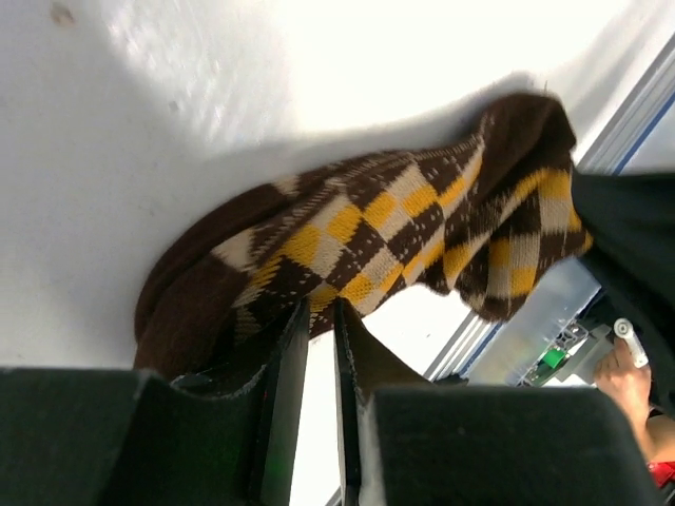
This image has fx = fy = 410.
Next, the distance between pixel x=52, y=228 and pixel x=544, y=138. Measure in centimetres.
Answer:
Roughly 17.3 centimetres.
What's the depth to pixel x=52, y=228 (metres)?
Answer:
I'd say 0.082 metres.
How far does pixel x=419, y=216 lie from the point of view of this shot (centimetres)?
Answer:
14.4 centimetres.
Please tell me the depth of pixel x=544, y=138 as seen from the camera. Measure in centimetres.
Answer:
16.9 centimetres from the camera.
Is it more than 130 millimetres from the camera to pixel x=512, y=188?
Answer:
Yes
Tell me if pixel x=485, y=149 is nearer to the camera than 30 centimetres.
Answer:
Yes
